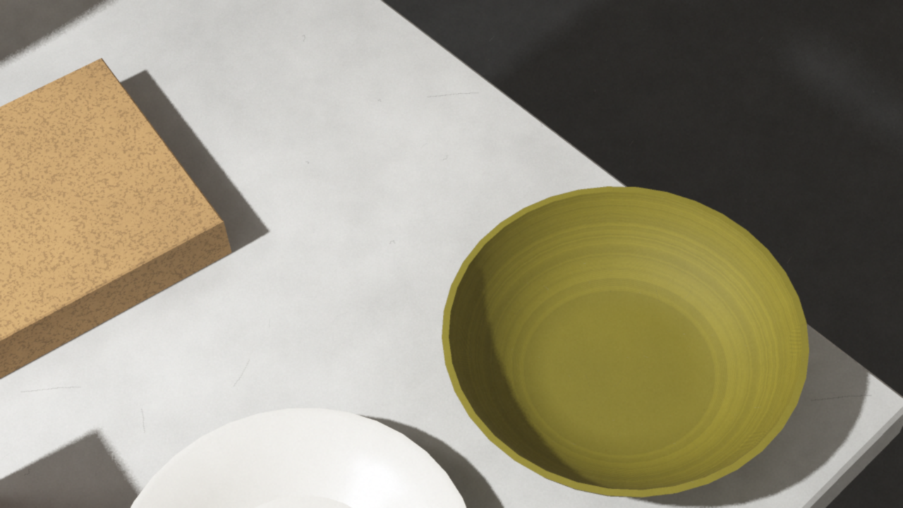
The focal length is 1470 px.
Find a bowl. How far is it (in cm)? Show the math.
Location: (625, 341)
Opposite edges: (441, 334), (809, 349)
Apparent span = sqrt((809 - 441)^2 + (349 - 334)^2) = 368 px
Actual span: about 15.3 cm
Depth = focal length * actual span / apparent span = 1470 * 15.3 / 368 = 61.1 cm
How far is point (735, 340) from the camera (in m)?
0.65
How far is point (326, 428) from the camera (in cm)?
61.7
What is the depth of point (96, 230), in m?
0.67
